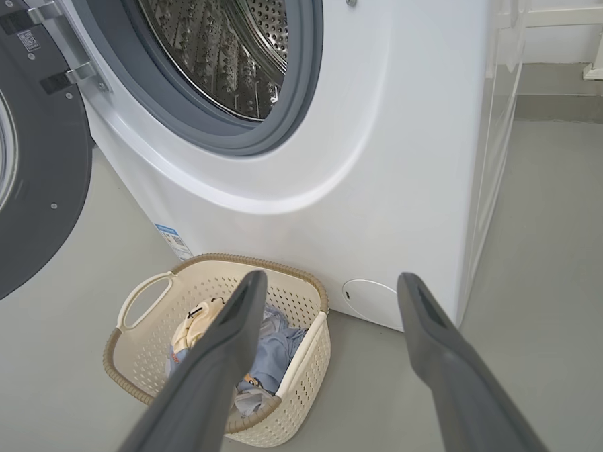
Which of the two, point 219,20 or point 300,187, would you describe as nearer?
point 300,187

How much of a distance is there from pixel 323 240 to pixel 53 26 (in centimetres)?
40.2

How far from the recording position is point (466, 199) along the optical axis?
269 mm

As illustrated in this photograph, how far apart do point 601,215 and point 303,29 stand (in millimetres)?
601

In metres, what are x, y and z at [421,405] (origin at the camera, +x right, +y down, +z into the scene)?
(0.146, 0.218, 0.398)

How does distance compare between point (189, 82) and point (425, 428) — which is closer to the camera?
point (425, 428)

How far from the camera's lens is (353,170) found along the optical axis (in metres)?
0.312

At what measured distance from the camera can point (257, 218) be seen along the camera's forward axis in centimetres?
44.7

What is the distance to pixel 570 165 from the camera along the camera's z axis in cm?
65.1

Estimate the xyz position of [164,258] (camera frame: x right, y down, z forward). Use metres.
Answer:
(-0.297, 0.072, 0.754)

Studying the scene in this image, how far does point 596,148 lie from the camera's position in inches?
26.55

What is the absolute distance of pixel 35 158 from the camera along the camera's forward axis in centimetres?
42.6

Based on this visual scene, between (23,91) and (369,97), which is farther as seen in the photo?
(23,91)

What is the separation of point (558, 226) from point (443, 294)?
13.85 inches

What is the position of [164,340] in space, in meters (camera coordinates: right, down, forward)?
(-0.200, 0.168, 0.505)

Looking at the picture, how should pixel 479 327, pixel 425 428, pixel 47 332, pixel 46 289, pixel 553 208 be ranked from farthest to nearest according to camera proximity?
1. pixel 46 289
2. pixel 47 332
3. pixel 553 208
4. pixel 479 327
5. pixel 425 428

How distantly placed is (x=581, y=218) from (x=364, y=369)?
459mm

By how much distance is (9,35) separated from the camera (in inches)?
14.55

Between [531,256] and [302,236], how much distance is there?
1.246ft

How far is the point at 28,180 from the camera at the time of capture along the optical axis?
1.414 feet

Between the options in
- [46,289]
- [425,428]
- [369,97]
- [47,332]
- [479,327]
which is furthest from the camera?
[46,289]

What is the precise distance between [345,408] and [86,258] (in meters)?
0.717

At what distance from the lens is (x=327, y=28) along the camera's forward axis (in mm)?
254
